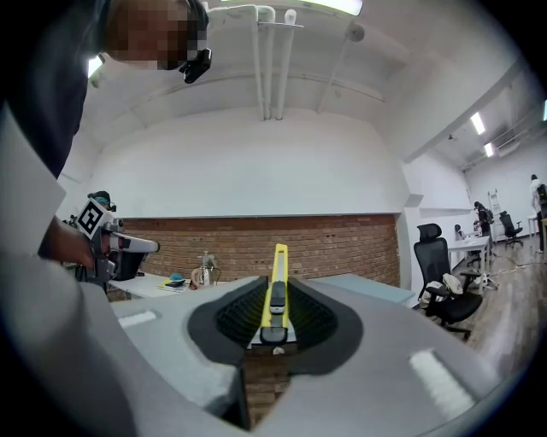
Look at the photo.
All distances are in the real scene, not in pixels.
The vector from pixel (219, 270) to pixel (218, 114) has a length of 6.7 ft.
Looking through the camera, pixel (391, 243) is about 4.5 ft away.
The segment joining pixel (338, 181) and pixel (394, 235) has a length of 3.7 ft.
Along the camera's viewing axis, pixel (224, 207) is 4.0 ft out.
The camera sees pixel (219, 270) at a depth of 3.9 ft.
Relative to the camera, pixel (394, 235) sits at a depth of 4.6 ft.
